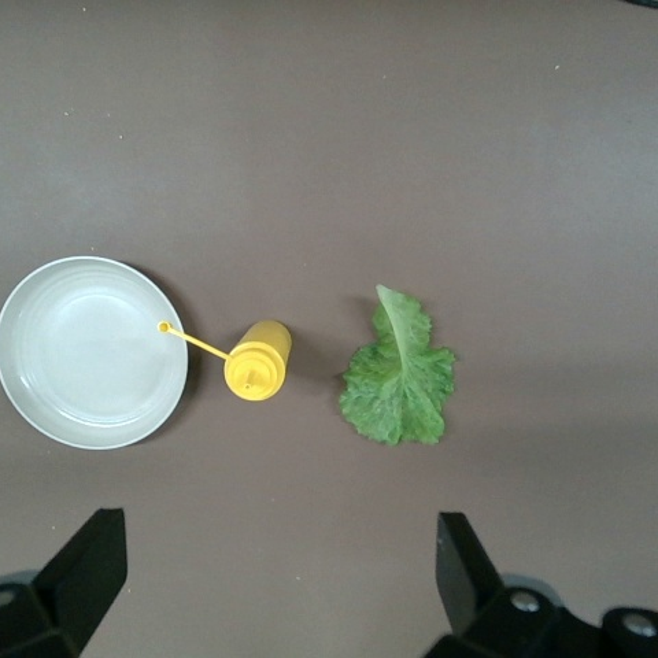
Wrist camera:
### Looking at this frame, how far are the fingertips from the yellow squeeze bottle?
9.6 inches

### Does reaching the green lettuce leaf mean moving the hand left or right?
Right

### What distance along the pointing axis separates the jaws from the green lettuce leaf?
14.3 inches

